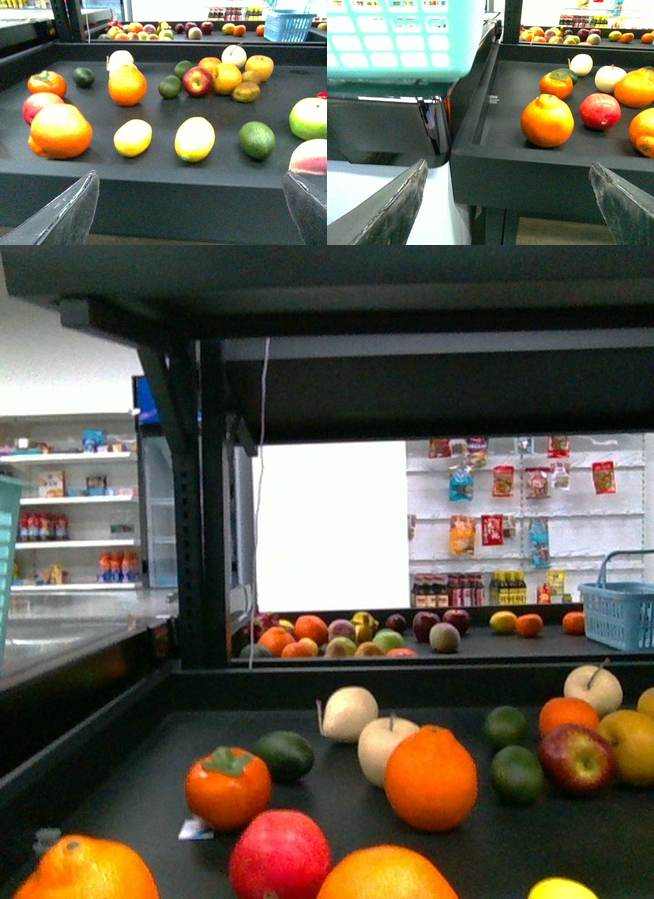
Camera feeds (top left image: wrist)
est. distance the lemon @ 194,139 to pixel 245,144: 0.096 m.
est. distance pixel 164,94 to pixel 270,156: 0.328 m.
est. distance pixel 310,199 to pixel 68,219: 0.085 m.
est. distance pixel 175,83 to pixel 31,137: 0.376 m.
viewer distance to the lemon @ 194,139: 0.366 m.
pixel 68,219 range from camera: 0.075 m.
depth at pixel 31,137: 0.383 m.
